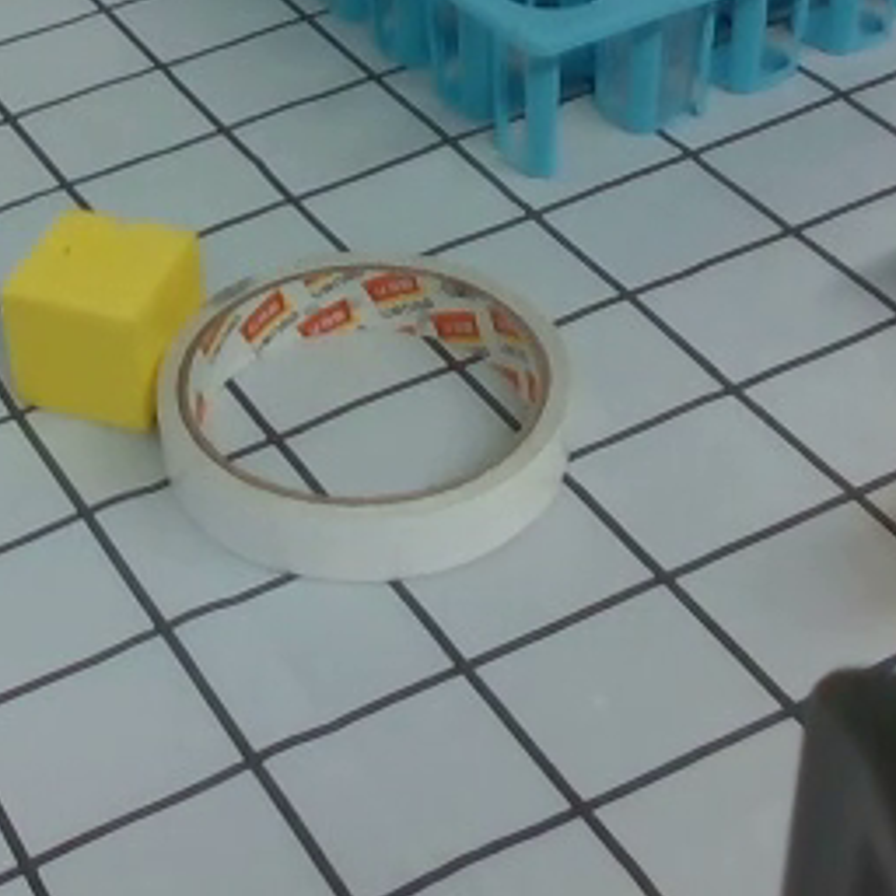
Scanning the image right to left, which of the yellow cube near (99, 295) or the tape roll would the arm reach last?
the yellow cube
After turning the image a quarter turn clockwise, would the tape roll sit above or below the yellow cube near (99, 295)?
below
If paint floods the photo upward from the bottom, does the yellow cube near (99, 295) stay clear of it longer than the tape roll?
yes
